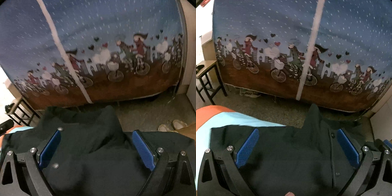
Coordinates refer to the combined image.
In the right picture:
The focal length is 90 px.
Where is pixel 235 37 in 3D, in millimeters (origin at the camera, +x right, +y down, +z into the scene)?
(-368, -383, 399)

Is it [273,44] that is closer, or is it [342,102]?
[273,44]

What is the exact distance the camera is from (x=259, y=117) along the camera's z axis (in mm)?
757

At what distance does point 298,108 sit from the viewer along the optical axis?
2.830 ft

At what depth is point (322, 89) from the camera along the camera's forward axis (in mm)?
577

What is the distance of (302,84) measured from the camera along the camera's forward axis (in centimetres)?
57.2

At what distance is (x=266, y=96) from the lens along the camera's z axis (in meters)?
0.904

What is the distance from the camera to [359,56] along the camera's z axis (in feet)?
1.221

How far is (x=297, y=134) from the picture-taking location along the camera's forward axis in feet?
0.590

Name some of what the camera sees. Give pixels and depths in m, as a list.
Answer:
- dark jacket (281,150): 0.144 m
- fabric wardrobe (311,37): 0.362 m

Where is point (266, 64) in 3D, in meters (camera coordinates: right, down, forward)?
(-0.162, -0.197, 0.505)

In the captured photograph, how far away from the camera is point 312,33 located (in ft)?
1.133

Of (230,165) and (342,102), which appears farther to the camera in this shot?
(342,102)

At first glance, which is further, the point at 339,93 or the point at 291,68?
the point at 339,93

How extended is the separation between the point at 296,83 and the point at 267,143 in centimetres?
45.9

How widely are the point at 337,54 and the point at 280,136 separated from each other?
44.7 centimetres

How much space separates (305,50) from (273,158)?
44.7 centimetres

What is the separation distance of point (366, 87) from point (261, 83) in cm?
75.9
